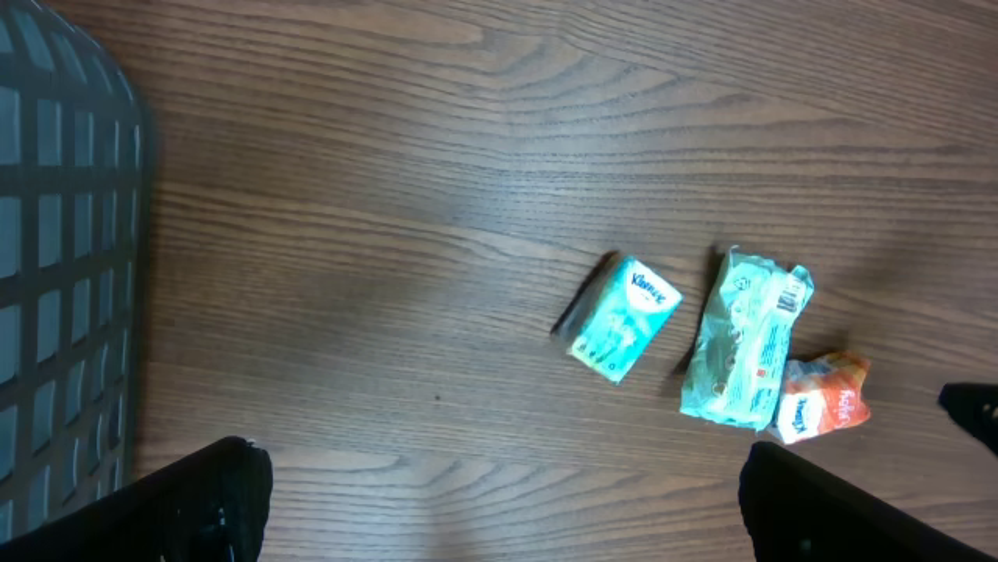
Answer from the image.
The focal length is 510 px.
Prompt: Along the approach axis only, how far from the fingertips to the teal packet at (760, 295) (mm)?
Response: Something like 233 mm.

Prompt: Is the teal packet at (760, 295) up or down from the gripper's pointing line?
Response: The gripper should go down.

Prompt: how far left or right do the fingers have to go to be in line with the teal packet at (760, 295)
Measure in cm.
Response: Just about 17.6 cm to the right.

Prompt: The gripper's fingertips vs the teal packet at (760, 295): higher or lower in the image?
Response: The gripper's fingertips are lower in the image.

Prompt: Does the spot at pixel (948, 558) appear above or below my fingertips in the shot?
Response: In the shot, the spot at pixel (948, 558) is below the fingertips.

